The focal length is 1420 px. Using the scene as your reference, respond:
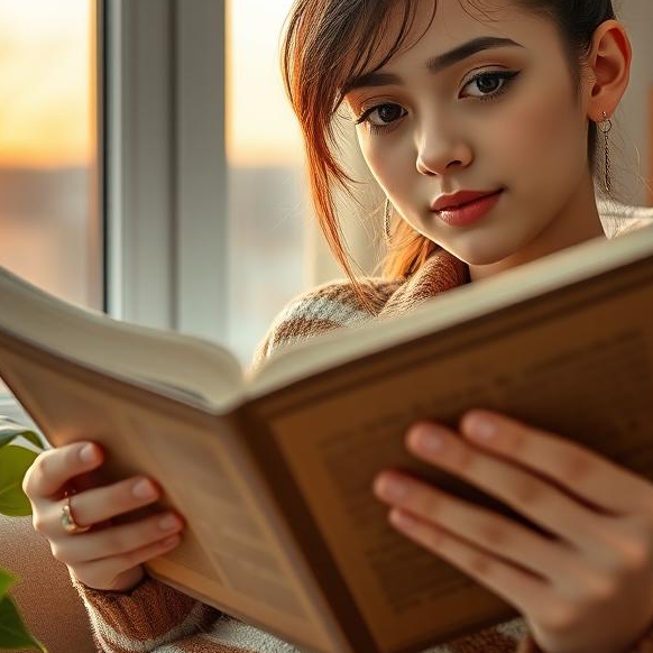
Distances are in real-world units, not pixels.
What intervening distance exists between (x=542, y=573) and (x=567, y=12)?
2.04 ft

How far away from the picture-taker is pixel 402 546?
750mm

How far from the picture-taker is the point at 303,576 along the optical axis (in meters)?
0.74

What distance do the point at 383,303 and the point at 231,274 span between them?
0.94 metres

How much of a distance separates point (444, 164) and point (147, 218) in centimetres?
105

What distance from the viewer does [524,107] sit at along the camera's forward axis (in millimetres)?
1146

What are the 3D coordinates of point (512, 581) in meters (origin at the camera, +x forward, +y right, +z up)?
(0.74, 0.10, -0.13)

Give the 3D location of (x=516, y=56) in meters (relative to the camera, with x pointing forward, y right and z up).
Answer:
(1.15, 0.15, 0.22)

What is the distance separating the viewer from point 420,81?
1.15 m

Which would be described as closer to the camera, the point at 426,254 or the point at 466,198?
the point at 466,198

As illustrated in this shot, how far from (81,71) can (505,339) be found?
5.19ft

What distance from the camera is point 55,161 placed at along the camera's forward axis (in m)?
2.13

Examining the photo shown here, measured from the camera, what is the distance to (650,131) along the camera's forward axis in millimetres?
2439

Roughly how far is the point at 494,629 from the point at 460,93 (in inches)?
16.8

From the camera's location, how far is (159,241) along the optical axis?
2132mm

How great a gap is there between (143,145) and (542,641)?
57.2 inches

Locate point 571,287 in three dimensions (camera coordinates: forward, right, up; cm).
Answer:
(66, 11, 2)

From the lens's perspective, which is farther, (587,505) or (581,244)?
(581,244)

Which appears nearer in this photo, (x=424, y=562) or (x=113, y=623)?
(x=424, y=562)

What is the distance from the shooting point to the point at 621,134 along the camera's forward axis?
7.49 feet

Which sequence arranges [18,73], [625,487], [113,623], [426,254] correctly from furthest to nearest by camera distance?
1. [18,73]
2. [426,254]
3. [113,623]
4. [625,487]

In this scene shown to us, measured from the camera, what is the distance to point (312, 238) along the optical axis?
212cm

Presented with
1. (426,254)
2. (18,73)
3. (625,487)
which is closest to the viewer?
(625,487)
